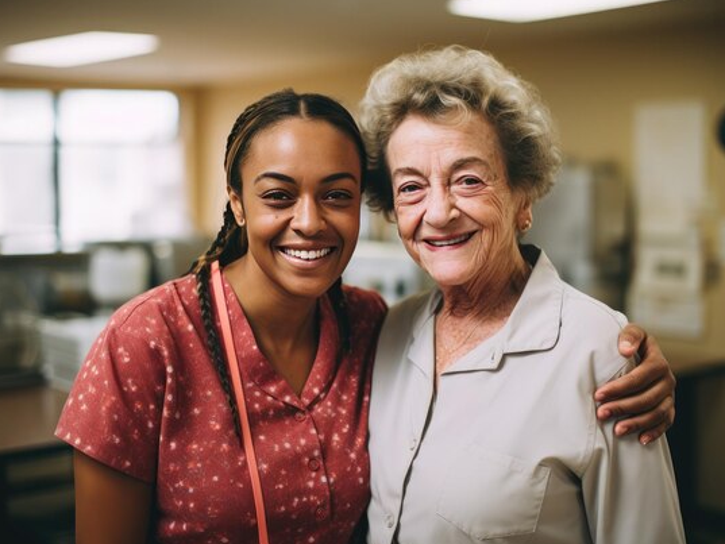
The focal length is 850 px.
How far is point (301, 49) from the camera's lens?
5690 millimetres

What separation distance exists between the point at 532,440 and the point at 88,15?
3.70 m

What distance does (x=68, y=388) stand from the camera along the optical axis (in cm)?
318

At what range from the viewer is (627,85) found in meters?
4.89

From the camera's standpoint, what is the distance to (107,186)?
27.5 ft

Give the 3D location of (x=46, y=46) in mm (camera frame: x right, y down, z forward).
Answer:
(-2032, -1451, 5512)

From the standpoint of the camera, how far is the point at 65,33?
16.1 feet

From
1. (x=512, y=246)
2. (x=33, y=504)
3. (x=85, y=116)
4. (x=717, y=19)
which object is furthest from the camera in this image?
(x=85, y=116)

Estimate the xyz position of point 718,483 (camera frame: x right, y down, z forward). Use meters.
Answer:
(1.93, 1.15, 4.59)

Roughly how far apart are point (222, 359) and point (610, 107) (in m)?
3.97

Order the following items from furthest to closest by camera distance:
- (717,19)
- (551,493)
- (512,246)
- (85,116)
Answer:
(85,116), (717,19), (512,246), (551,493)

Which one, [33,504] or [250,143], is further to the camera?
[33,504]

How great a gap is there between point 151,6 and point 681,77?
280cm

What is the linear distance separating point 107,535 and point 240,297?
0.50 meters

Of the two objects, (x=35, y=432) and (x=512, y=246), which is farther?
(x=35, y=432)

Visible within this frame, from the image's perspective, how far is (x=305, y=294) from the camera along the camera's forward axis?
1620mm

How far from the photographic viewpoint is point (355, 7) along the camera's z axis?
4.12 meters

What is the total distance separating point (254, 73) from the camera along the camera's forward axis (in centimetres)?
715

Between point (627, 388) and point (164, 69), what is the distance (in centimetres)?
618

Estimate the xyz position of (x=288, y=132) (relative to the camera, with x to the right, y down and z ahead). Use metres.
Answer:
(-0.14, -0.26, 1.59)

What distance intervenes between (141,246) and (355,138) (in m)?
5.38

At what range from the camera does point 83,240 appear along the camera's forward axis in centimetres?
805
